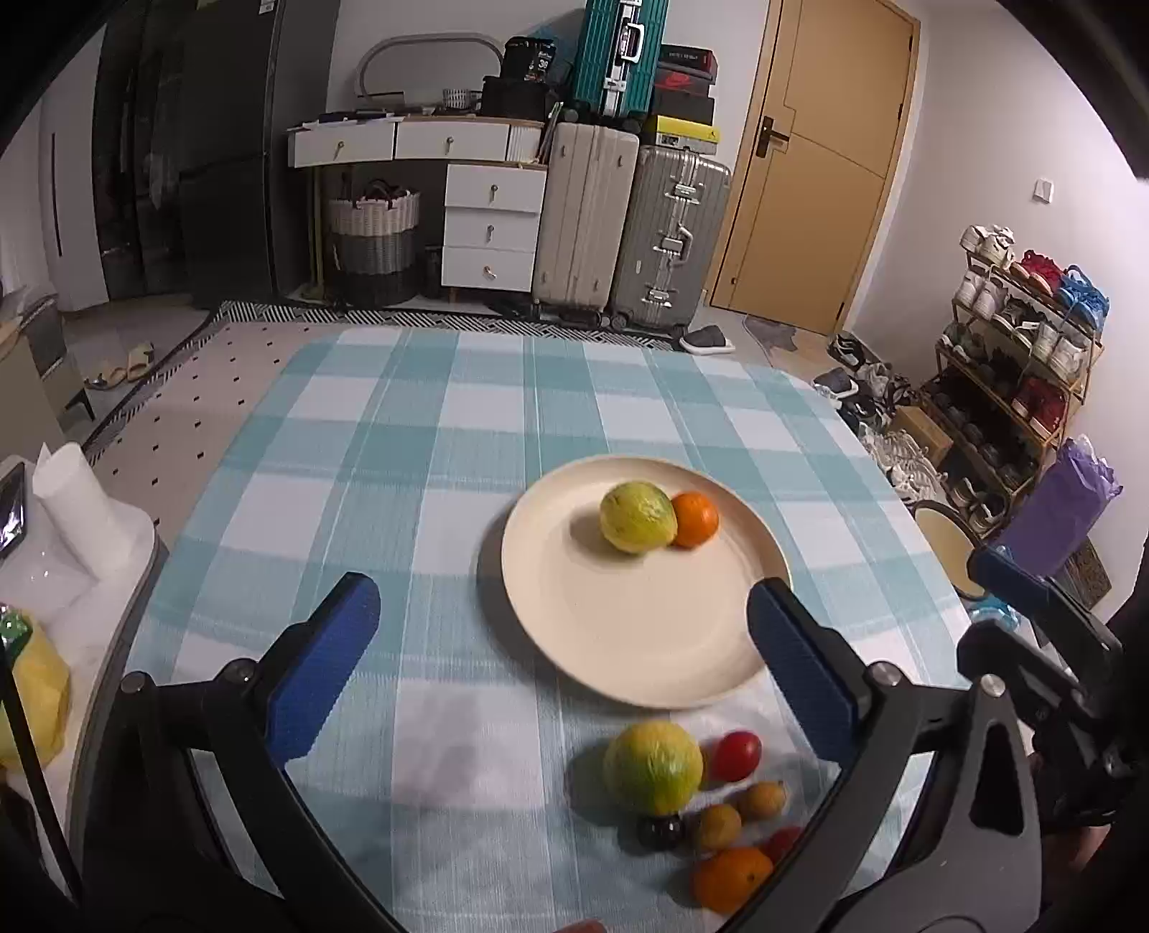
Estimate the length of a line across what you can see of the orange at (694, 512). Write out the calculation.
Physical size ≈ 3.9 cm
Edge pixels: (694, 491), (696, 546)
Apparent size = √((696 − 694)² + (546 − 491)²) = 55 px
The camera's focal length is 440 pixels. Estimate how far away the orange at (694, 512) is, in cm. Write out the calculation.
Distance = focal length × physical size / apparent size = 440 × 3.9 / 55 = 31.2 cm
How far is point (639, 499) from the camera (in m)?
0.28
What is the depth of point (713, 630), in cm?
25.9
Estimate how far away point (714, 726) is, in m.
0.21
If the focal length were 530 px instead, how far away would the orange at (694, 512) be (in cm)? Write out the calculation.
Distance = focal length × physical size / apparent size = 530 × 3.9 / 55 = 37.6 cm
